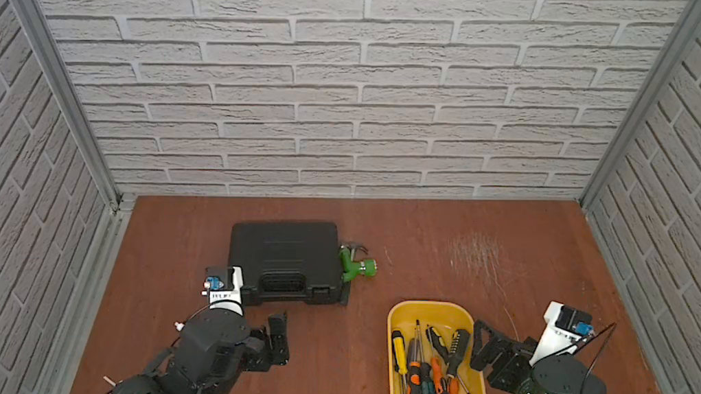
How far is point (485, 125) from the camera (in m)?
1.110
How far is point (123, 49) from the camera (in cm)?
96.7
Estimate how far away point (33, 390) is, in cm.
96.0
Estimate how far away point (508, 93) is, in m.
1.048
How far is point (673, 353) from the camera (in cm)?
96.5
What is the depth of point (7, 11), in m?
0.859
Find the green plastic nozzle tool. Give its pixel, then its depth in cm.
(351, 269), 106.6 cm
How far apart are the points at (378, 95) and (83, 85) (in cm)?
61.5
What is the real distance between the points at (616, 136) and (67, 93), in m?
1.179
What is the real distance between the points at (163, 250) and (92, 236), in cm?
19.8
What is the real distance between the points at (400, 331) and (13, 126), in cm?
80.0
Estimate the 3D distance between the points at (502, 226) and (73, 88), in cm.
99.8
